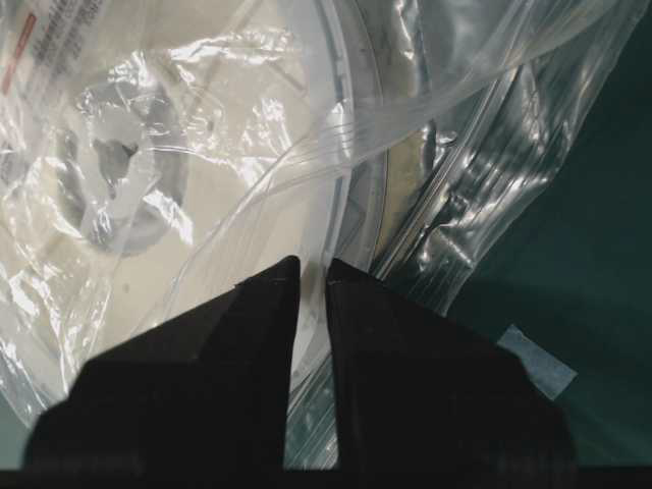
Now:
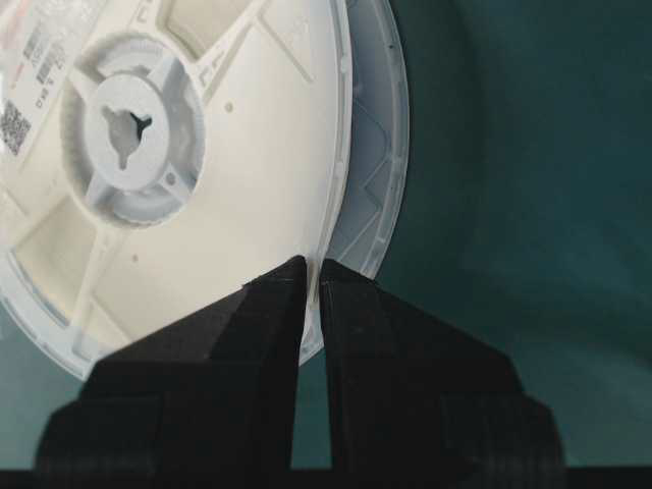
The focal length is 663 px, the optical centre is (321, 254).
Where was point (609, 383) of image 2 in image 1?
out of view
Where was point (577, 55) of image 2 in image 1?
out of view
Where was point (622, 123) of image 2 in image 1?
out of view
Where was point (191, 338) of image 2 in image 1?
on the gripper
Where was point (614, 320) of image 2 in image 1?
out of view
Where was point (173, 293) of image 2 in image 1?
out of view
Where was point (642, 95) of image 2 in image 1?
out of view
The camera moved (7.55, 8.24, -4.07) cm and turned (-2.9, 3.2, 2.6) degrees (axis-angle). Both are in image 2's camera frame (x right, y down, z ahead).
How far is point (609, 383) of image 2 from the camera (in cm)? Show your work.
Same point in image 1: out of view, so can't triangulate
Depth ≈ 15.2 cm
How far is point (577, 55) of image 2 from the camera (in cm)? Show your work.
Same point in image 1: out of view, so can't triangulate
Depth ≈ 14.5 cm
